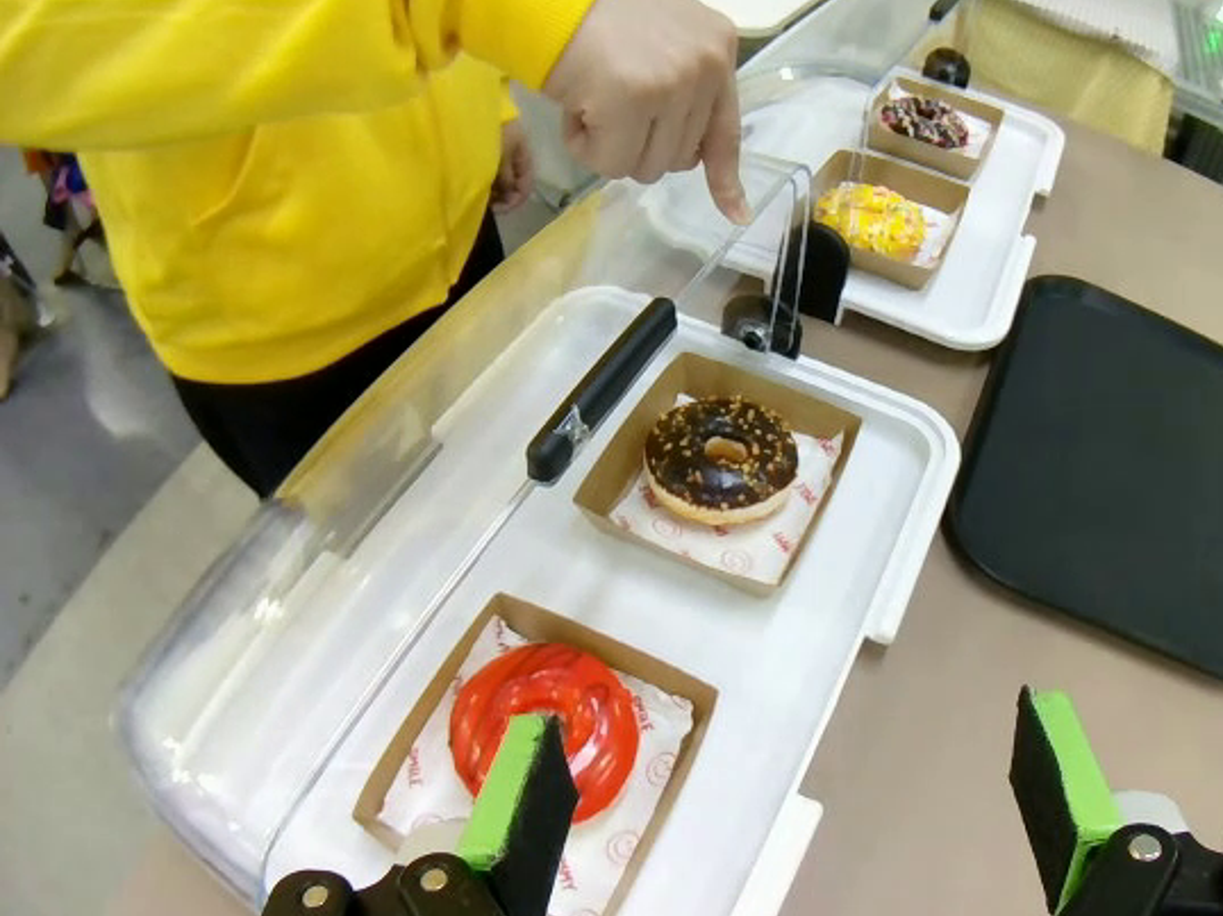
Prompt: Would a gripper entering from the left border of the photo reach the black tray located at x=1124, y=473 sooner than one entering from the right border?
Response: No

Prompt: Which half of the picture (left or right) would you mask so that the black tray located at x=1124, y=473 stays visible?
Response: Left

